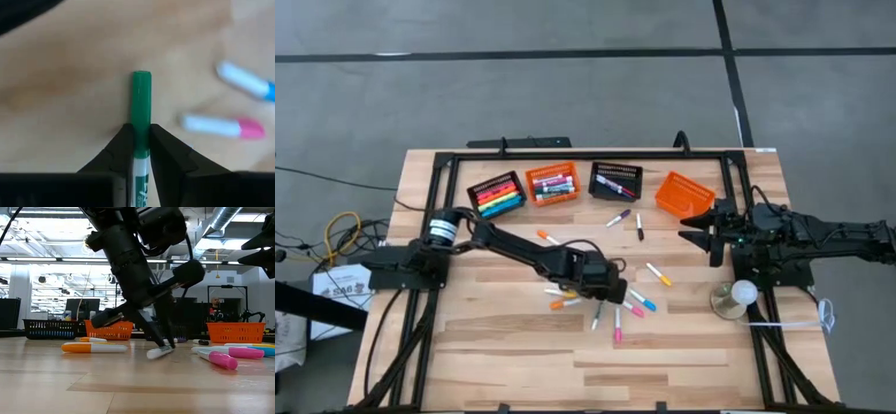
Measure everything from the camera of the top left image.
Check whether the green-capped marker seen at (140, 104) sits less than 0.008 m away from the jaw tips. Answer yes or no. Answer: no
